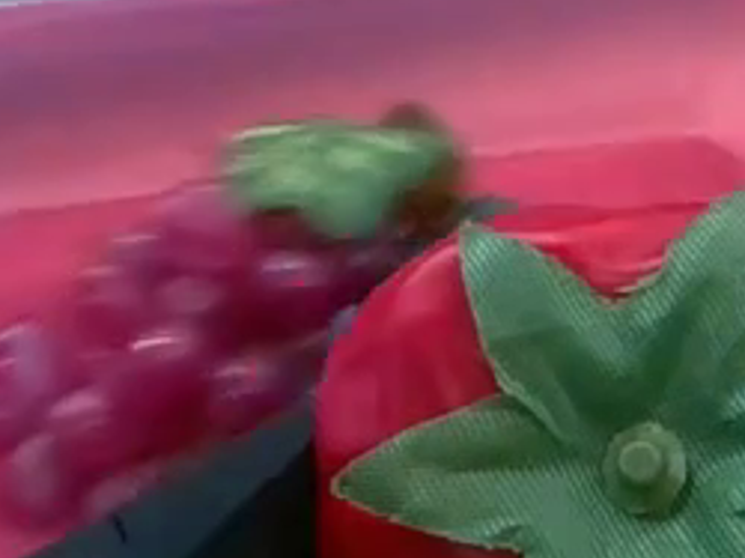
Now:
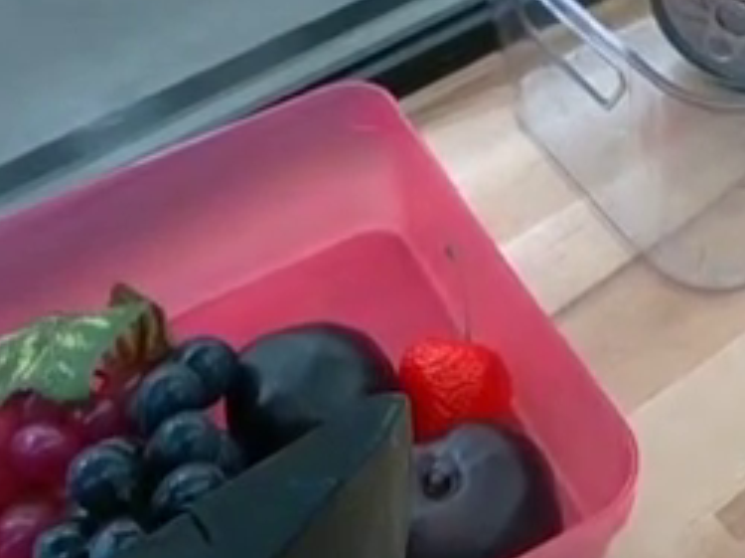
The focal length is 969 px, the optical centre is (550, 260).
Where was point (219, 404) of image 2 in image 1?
hidden
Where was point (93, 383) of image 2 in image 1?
[376, 221]
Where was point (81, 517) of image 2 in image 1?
hidden
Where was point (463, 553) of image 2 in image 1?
out of view
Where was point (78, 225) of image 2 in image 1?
[392, 15]
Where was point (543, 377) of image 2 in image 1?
out of view
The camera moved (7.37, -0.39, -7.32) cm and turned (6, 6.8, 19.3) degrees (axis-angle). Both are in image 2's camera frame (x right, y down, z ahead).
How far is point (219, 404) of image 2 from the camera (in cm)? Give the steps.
Same point in image 1: hidden, so can't triangulate
Depth by eye ≈ 27.2 cm
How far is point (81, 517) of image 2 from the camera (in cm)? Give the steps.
Same point in image 1: hidden, so can't triangulate
Depth by eye ≈ 24.2 cm
